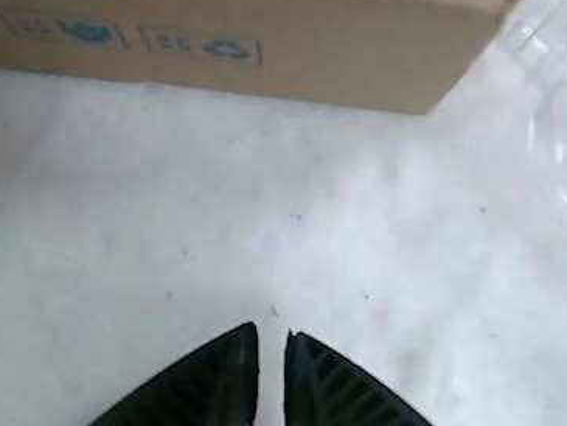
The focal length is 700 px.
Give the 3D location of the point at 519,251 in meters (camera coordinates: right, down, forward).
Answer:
(0.054, 0.009, 0.160)

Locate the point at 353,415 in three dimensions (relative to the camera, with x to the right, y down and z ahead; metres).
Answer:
(0.011, 0.033, 0.112)

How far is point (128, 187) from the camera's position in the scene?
160 millimetres

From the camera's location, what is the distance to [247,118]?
0.539ft

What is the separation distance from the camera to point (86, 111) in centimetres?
16.5

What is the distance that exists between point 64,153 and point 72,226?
0.017 m

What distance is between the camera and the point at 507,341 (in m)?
0.156

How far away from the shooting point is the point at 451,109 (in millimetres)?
166

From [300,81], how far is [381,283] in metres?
0.048

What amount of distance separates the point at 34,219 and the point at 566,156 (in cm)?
12.2

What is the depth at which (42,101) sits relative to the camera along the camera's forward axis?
16.5 centimetres

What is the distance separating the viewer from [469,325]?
0.157 metres

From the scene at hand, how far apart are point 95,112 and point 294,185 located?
48 mm

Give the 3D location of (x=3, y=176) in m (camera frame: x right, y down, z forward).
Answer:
(-0.063, -0.008, 0.161)

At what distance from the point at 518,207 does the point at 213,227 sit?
70 mm

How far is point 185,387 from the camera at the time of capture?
4.69 inches

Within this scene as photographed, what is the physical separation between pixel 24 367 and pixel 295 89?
0.280 feet

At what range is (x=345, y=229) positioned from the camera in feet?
0.527
